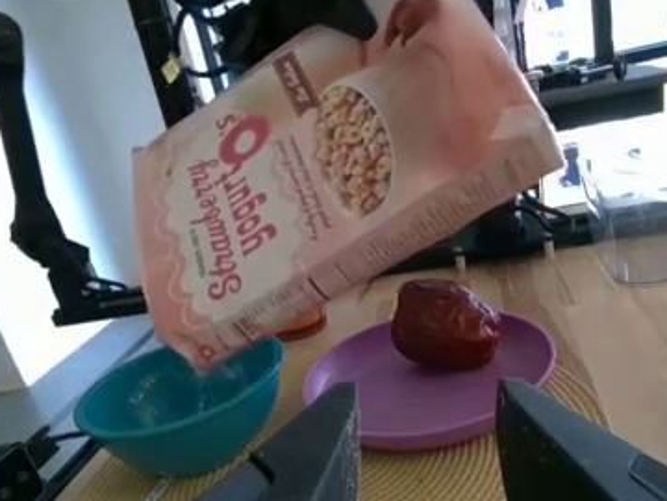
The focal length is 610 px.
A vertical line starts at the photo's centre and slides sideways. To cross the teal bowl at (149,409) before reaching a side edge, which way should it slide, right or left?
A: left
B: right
A
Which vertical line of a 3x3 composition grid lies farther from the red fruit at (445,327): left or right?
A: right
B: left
B
